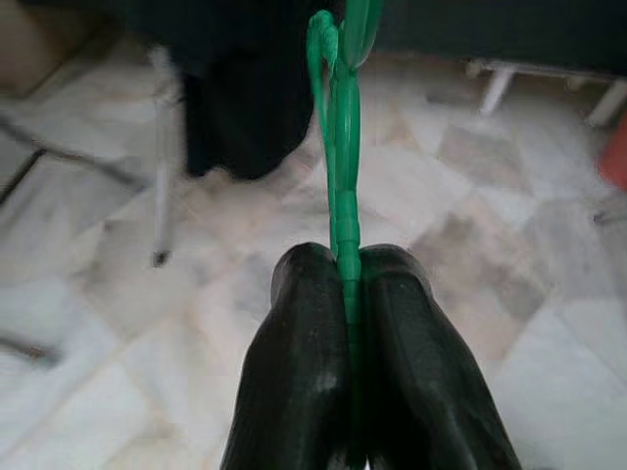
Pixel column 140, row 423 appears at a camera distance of 71.9 cm.
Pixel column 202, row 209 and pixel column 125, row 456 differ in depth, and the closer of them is pixel column 125, row 456.
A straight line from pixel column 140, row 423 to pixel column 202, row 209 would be 51.5 cm long.
